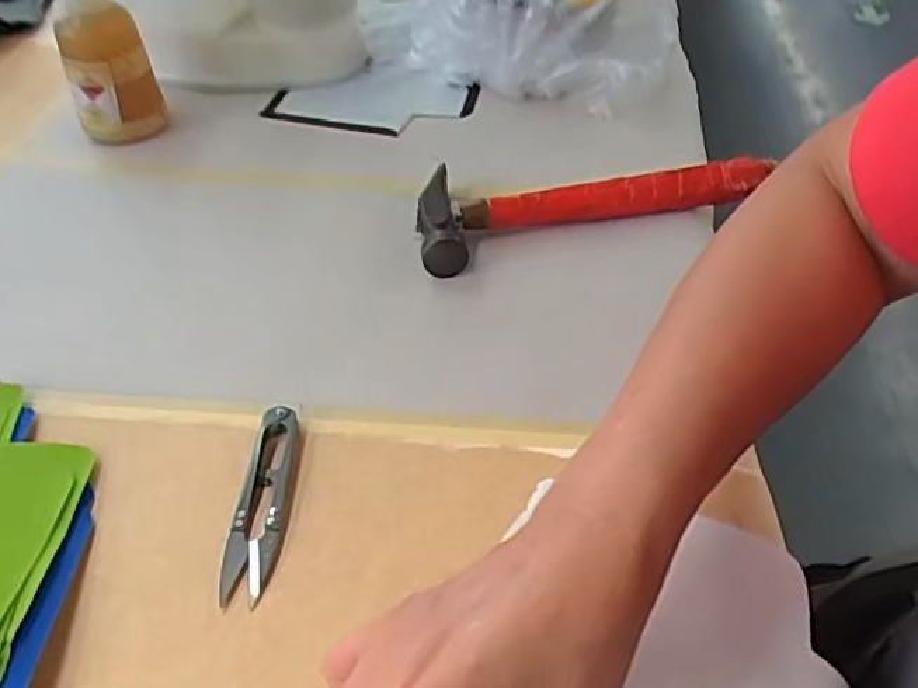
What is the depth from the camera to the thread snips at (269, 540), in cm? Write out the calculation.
Edges: (282, 405), (224, 609)
Physical size across the view ≈ 9.9 cm
Size in the image = sqrt((282 - 224)^2 + (609 - 405)^2) = 212 px
Focal length ≈ 790 px
Distance from the camera = focal length * physical size / size in the image = 790 * 9.9 / 212 = 36.9 cm
